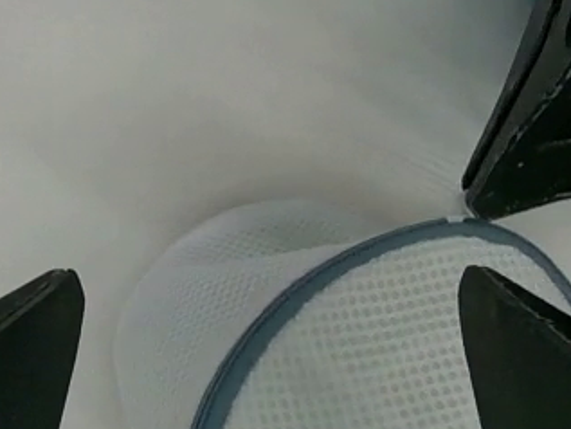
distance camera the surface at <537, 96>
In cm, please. approx. 20.1 cm
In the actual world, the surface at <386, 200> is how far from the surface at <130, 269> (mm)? approx. 145 mm
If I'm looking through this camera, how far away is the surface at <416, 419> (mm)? approx. 230 mm
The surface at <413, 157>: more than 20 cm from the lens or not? yes
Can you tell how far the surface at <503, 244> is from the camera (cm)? approx. 25.0 cm
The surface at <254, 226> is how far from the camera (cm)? approx. 38.0 cm
